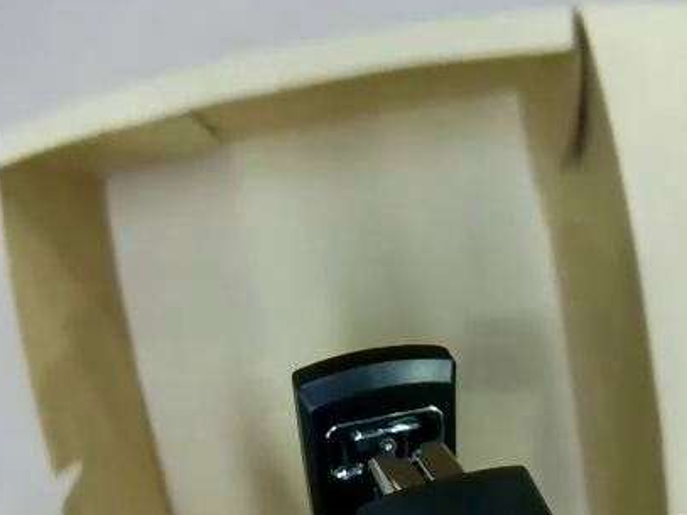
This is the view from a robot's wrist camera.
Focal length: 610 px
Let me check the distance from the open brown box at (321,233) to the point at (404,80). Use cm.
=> 7.9 cm
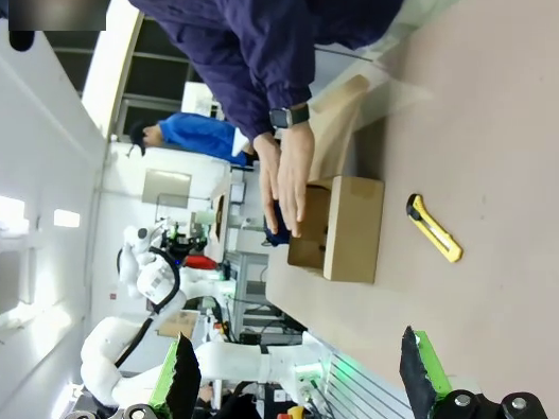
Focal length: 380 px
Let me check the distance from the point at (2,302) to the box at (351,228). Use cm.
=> 303.8 cm
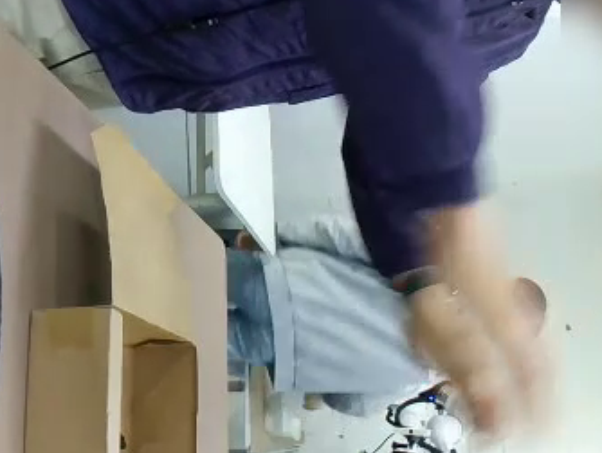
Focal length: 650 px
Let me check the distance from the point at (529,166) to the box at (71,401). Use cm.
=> 312.4 cm
